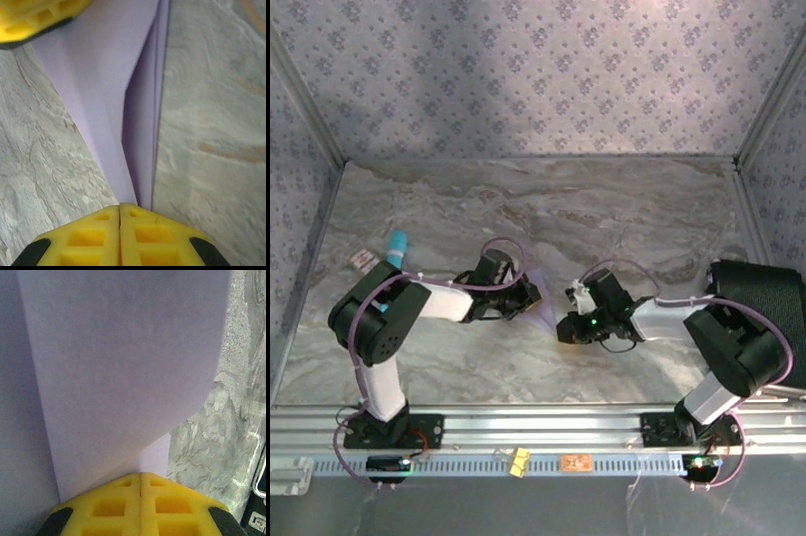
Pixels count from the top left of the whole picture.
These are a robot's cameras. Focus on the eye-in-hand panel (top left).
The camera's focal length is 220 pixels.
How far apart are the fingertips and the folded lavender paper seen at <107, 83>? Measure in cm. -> 5.7 centimetres.
